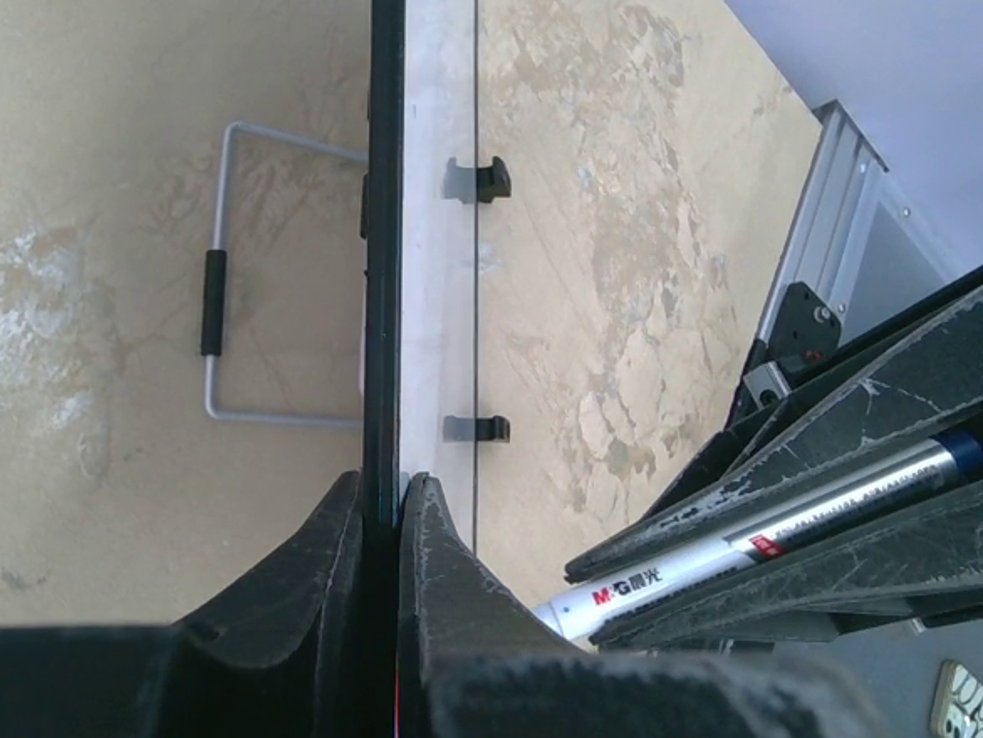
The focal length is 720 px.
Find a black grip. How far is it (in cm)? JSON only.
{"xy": [215, 260], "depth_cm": 35.9}
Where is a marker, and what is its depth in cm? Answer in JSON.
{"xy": [926, 467], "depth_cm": 14.7}
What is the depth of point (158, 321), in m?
0.35
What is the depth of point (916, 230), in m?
0.72
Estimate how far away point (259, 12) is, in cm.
38.8
